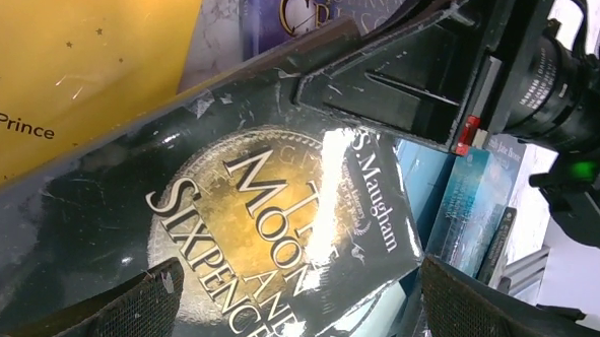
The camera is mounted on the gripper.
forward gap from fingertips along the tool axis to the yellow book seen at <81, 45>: 8.1 centimetres
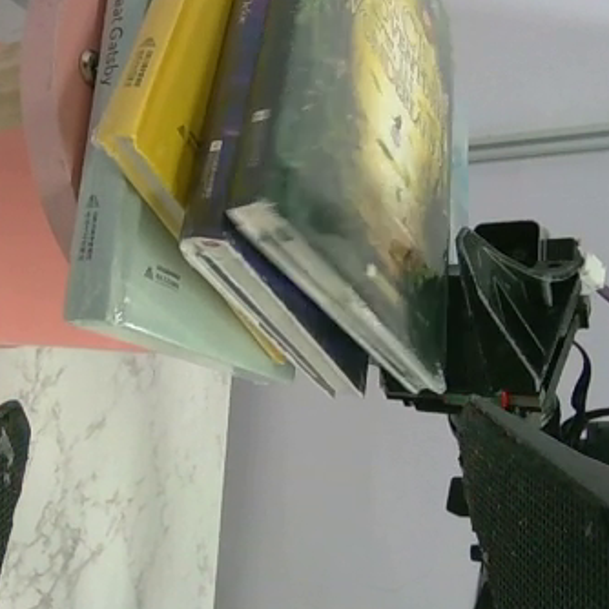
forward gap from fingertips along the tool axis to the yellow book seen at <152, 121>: 10.1 centimetres
